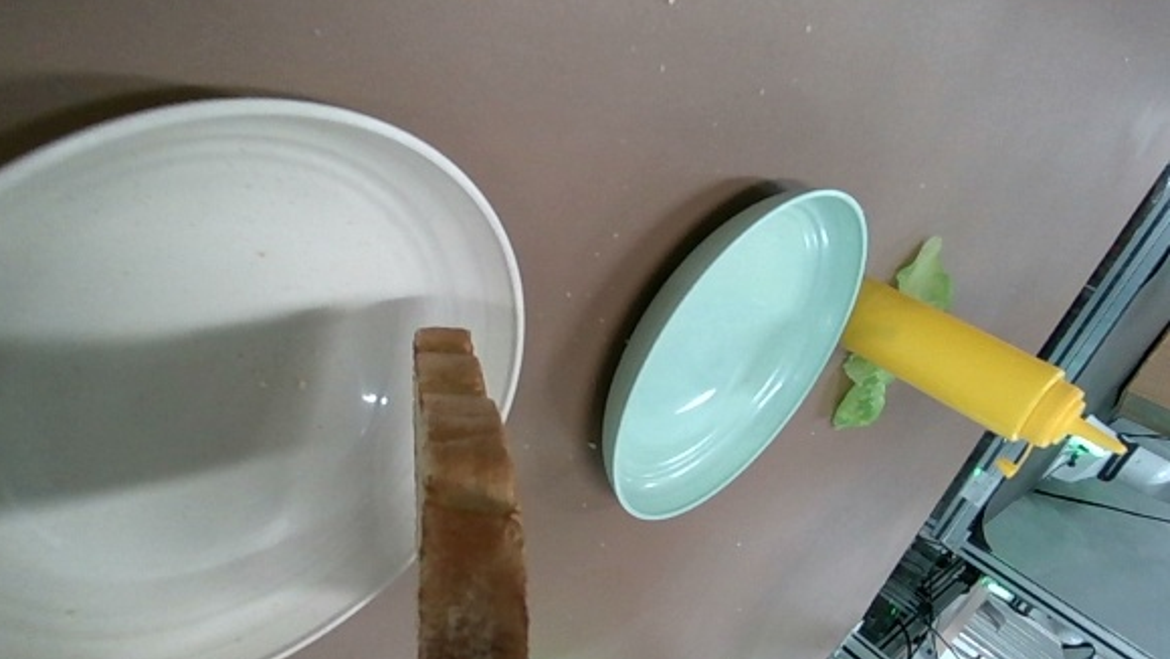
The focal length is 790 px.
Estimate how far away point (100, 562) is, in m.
0.23
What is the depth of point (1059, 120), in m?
0.63
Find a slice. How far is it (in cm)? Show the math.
Position in the image: (473, 560)
Edge pixels: (418, 585), (525, 584)
Size in pixels = √((525 − 418)² + (585 − 584)²) = 107 px
Real size ≈ 1.7 cm
Distance = focal length × real size / size in pixels = 790 × 1.7 / 107 = 12.6 cm
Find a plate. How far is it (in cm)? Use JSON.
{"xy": [122, 439], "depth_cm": 21.9}
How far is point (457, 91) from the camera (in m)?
0.24
